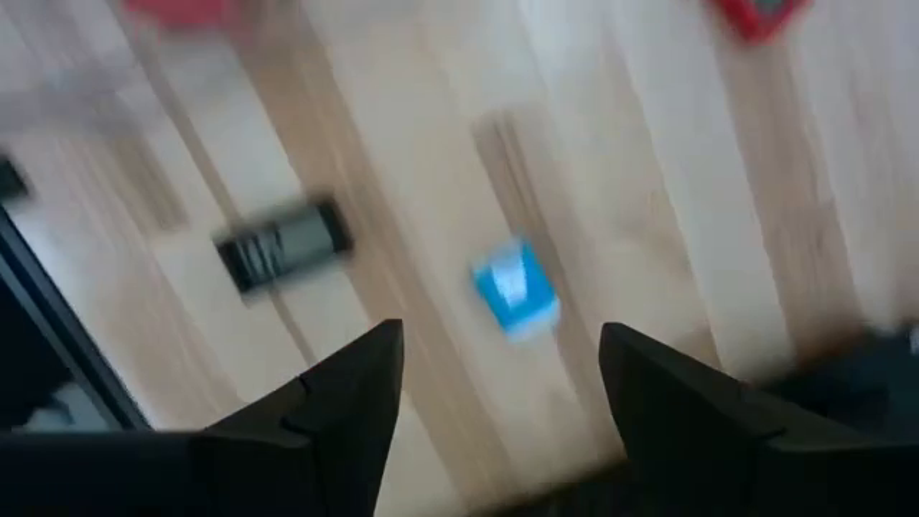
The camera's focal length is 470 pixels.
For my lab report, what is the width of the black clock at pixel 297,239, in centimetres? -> 3.1 cm or so.
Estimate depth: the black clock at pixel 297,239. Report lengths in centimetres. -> Looks like 23.6 cm.
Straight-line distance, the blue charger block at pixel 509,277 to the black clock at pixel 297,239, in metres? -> My estimate is 0.108 m.
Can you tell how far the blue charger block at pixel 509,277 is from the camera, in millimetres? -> It's about 227 mm away.
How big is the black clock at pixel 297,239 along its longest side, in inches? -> Maybe 2.5 in.
